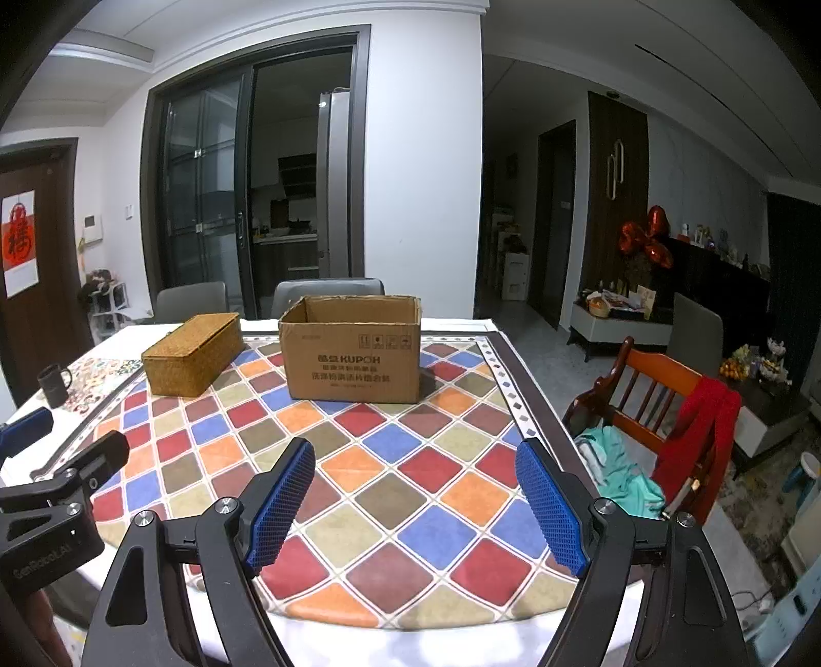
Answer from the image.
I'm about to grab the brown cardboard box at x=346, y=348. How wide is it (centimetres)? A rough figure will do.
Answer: 23cm
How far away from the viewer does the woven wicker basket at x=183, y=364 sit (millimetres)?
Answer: 493mm
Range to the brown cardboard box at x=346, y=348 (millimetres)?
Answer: 492mm
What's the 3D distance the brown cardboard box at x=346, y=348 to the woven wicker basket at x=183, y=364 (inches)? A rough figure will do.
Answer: 13in
